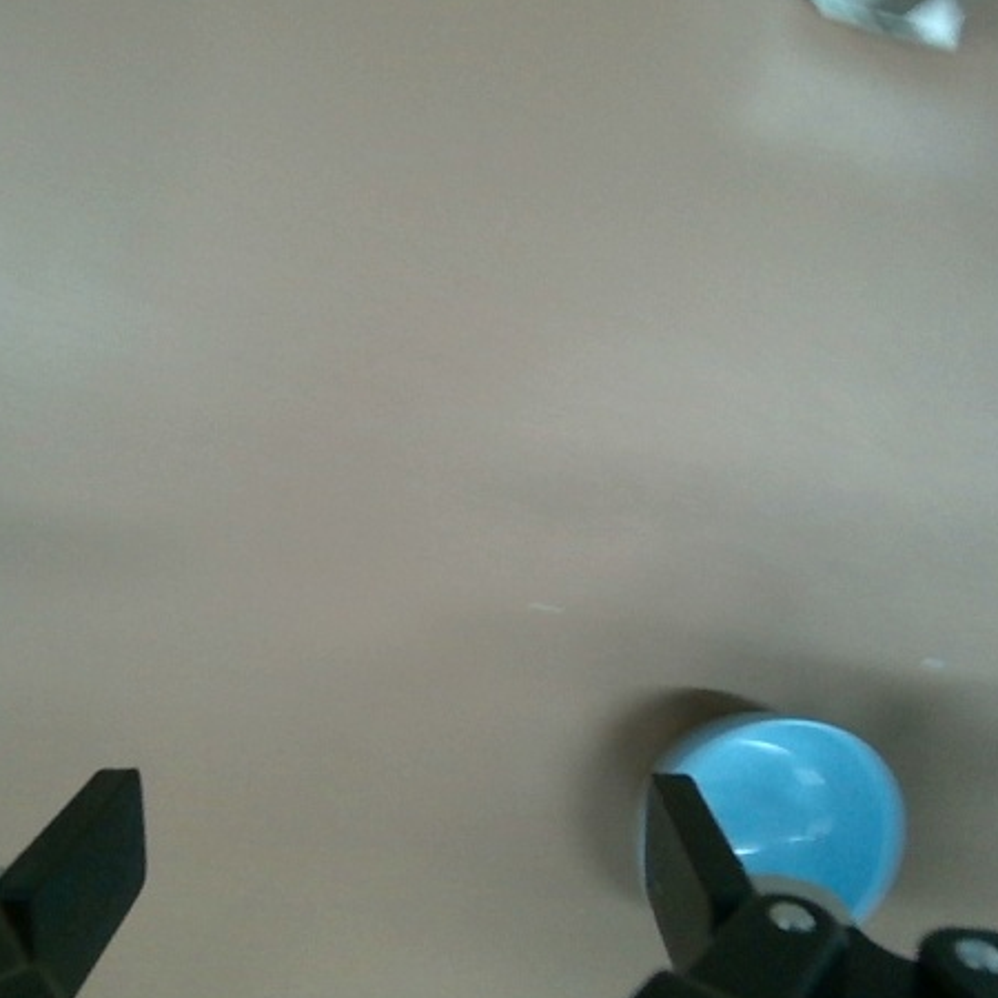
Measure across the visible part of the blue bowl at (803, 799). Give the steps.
Physical size: about 13.2 cm
Edge pixels: (675, 750), (901, 848)
Size in pixels = sqrt((901 - 675)^2 + (848 - 750)^2) = 246 px
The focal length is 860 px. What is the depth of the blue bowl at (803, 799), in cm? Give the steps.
Depth = focal length * physical size / size in pixels = 860 * 13.2 / 246 = 46.1 cm
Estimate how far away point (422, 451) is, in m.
0.444
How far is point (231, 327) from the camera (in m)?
0.427
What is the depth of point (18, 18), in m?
0.400
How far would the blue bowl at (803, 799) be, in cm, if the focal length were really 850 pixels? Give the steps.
Depth = focal length * physical size / size in pixels = 850 * 13.2 / 246 = 45.6 cm
